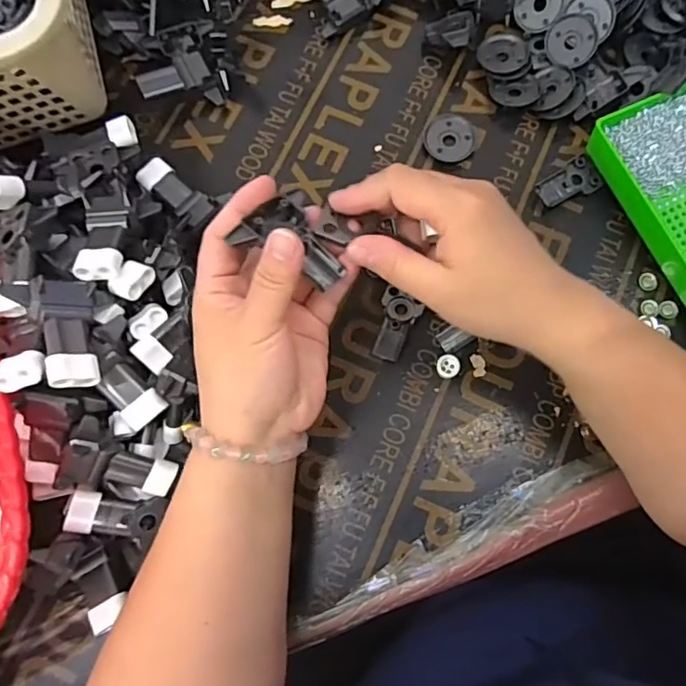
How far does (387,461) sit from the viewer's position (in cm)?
39.3

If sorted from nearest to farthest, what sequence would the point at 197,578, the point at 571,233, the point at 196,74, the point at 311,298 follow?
the point at 197,578 → the point at 311,298 → the point at 571,233 → the point at 196,74

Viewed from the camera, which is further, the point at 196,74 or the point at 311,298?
the point at 196,74

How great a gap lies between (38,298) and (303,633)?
10.55 inches

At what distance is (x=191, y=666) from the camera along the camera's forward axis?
30.5 cm

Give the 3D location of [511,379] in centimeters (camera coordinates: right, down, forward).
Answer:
(13.2, 2.9, 39.8)

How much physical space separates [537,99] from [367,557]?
39.1 cm

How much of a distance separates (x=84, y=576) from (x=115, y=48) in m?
0.41

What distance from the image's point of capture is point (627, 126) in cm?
40.7

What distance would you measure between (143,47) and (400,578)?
1.548 ft

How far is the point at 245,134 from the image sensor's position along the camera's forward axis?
0.48 metres

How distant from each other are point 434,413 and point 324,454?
0.285ft

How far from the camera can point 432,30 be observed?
473 mm

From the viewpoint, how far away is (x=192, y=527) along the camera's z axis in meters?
0.31

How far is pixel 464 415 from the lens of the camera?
1.304 feet

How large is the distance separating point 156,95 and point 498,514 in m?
0.42

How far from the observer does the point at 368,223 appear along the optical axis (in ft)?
1.06

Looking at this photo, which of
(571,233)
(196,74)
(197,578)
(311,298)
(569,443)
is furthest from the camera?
(196,74)

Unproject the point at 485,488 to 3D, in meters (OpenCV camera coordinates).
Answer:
(0.107, 0.107, 0.381)

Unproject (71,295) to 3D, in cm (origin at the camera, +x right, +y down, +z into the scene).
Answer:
(-15.7, -2.7, 35.4)

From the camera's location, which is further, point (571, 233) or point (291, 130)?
point (291, 130)

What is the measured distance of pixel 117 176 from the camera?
42.3 centimetres

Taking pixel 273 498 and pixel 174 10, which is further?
pixel 174 10
